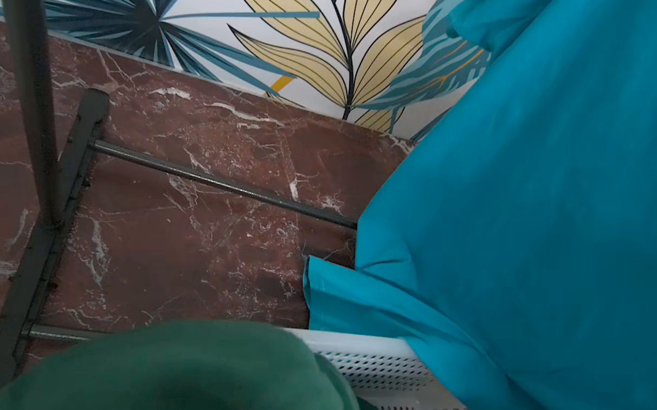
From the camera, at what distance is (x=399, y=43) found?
1.905ft

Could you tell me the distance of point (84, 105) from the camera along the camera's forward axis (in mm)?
371

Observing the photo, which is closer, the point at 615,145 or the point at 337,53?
the point at 615,145

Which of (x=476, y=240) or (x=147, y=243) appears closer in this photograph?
(x=147, y=243)

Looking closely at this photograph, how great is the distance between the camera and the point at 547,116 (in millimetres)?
339

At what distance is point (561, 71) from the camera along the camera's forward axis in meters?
0.326

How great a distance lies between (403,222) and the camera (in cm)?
49.1

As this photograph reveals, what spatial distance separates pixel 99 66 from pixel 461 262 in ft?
1.659

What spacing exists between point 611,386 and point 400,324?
17.7 cm

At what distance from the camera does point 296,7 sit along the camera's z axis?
19.44 inches

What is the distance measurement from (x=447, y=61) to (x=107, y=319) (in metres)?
0.605

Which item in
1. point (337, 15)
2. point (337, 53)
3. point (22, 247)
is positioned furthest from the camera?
point (337, 53)

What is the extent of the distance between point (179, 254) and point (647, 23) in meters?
0.444

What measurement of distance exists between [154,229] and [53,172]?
0.520ft

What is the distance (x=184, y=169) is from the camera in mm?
428

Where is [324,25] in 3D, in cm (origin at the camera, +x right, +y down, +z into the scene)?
(-0.8, -24.6, 52.6)

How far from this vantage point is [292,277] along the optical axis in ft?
1.535

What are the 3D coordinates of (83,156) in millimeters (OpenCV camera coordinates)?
(-258, -48, 353)

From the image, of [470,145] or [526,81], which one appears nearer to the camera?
[526,81]

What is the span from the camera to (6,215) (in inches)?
12.63

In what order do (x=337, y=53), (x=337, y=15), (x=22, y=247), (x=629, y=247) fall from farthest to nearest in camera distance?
(x=337, y=53), (x=337, y=15), (x=22, y=247), (x=629, y=247)

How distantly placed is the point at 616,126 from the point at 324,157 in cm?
37.3

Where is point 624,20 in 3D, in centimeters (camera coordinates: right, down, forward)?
(21.3, -12.7, 28.9)
